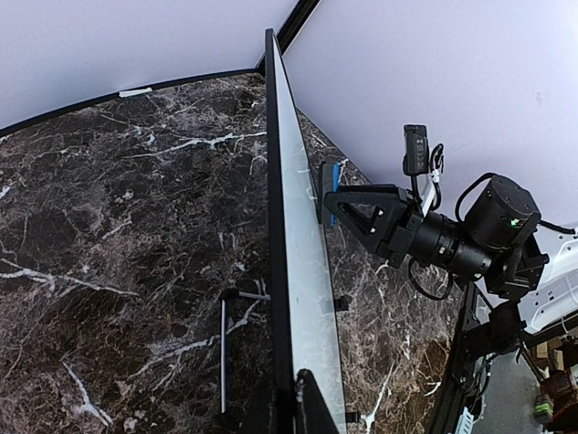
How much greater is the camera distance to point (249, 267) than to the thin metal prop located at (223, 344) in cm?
Point (249, 267) is 7.7 cm farther back.
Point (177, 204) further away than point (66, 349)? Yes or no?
Yes
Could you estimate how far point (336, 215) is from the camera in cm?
Depth: 34.3 cm.
